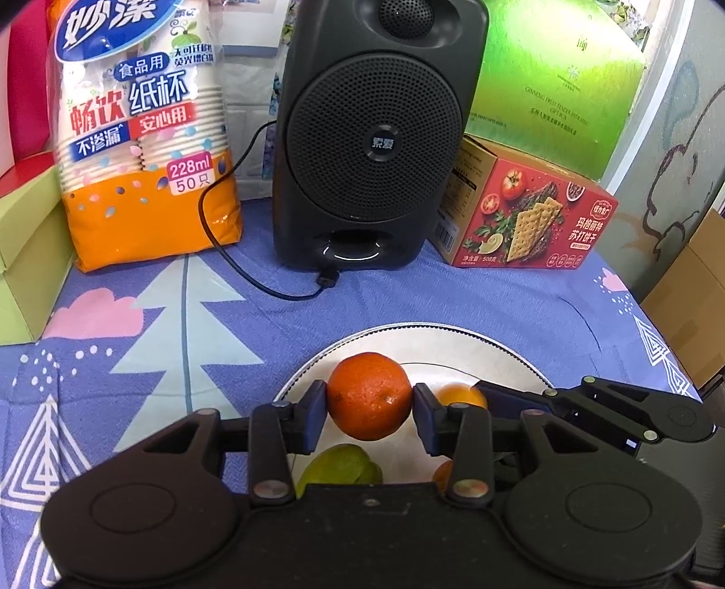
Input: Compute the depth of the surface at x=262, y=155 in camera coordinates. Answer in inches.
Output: Roughly 11.3 inches
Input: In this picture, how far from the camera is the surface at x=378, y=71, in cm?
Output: Roughly 15.4 centimetres
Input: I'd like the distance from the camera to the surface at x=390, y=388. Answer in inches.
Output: Roughly 5.3 inches
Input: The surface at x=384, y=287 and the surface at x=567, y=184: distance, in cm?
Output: Roughly 20.1 centimetres
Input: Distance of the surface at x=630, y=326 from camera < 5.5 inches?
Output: Nope
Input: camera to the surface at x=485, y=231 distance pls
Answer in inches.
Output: Roughly 10.8 inches
